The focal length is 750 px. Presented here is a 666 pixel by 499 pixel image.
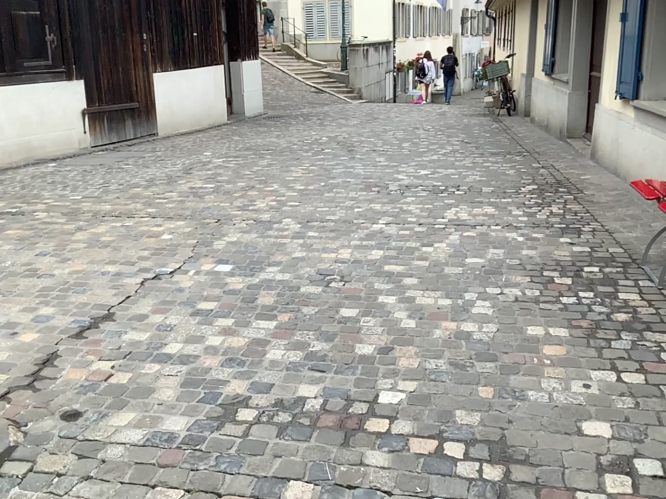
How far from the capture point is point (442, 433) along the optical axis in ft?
8.13

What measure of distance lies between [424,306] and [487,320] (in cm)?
33

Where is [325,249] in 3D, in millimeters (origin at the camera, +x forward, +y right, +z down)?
(4594, -47, 3)

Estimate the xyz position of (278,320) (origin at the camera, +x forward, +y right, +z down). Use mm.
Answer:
(3486, -249, 331)

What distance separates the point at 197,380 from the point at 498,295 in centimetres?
160

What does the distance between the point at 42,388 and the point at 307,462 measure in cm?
116

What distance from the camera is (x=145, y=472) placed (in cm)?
229

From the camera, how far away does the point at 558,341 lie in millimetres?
3161

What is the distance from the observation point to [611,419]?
254 cm

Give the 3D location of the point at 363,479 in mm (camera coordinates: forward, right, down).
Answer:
(2243, 93, 688)

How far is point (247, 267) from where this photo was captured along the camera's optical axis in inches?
169

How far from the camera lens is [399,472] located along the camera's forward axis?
2275mm

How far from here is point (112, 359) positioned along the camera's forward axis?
309cm

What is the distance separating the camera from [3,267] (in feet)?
14.3

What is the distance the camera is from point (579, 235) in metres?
4.75
